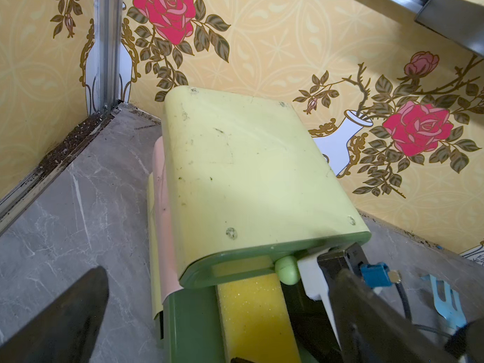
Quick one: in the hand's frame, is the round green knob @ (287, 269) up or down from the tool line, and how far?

10.2cm down

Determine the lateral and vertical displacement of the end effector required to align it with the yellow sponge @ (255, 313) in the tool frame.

4.0cm right; 15.0cm down

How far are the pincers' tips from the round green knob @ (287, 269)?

14.8cm

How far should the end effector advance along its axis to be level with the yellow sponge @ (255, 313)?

7.5cm

